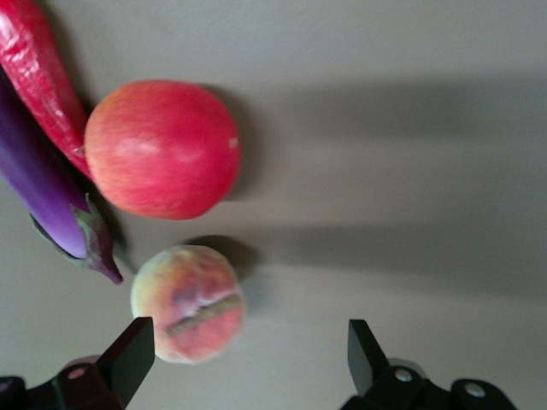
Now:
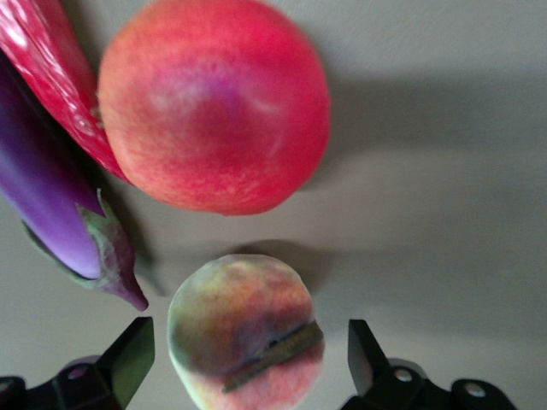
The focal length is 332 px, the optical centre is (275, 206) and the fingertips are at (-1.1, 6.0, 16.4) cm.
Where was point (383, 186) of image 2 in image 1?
[288, 200]
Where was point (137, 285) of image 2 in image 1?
[114, 265]
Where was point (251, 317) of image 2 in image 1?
[187, 288]
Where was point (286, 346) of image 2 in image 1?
[212, 309]
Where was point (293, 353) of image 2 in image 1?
[216, 314]
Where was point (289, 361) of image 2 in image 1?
[213, 320]
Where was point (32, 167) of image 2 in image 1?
[39, 177]
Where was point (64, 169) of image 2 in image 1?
[62, 179]
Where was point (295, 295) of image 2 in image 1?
[220, 274]
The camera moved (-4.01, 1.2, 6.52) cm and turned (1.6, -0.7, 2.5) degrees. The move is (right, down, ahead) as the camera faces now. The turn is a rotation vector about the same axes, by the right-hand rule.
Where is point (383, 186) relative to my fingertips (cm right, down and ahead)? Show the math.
Same point in image 1: (288, 200)
Lens distortion: small
Corrected for the turn = (288, 200) rotated by (-1.6, 0.7, -2.5) degrees = (292, 209)
Disparity in x = 292 - 383 = -91 px
Pixels from centre = 292 - 275 = 17 px
Depth = (focal length * move right - pixels from centre * move ahead) / disparity = (332 * (-4.01) - 17 * 6.52) / (-91) = (-1331.32 - 110.84) / (-91) = -1442.16 / (-91) = 15.8 cm
Right of the camera = (x - centre x) * depth / focal length = (383 - 275) * 15.8 / 332 = 5.1 cm
Down from the camera = (y - centre y) * depth / focal length = (186 - 206) * 15.8 / 332 = -1.0 cm
From the fingertips = (right, down, depth) - fingertips = (5.1, -1.0, 15.8) - (-1.1, 6.0, 16.4) = (6.2, -7.0, -0.6) cm
Is that point where the fingertips would close? no
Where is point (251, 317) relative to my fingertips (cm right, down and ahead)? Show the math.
Same point in image 1: (187, 288)
Lens distortion: small
Corrected for the turn = (187, 288) rotated by (-1.6, 0.7, -2.5) degrees = (195, 301)
Disparity in x = 195 - 251 = -56 px
Pixels from centre = 195 - 275 = -80 px
Depth = (focal length * move right - pixels from centre * move ahead) / disparity = (332 * (-4.01) - (-80) * 6.52) / (-56) = (-1331.32 - (-521.6)) / (-56) = -809.72 / (-56) = 14.5 cm
Right of the camera = (x - centre x) * depth / focal length = (251 - 275) * 14.5 / 332 = -1.0 cm
Down from the camera = (y - centre y) * depth / focal length = (317 - 206) * 14.5 / 332 = 4.8 cm
From the fingertips = (right, down, depth) - fingertips = (-1.0, 4.8, 14.5) - (-1.1, 6.0, 16.4) = (0.1, -1.2, -1.9) cm
Is that point where the fingertips would close? maybe
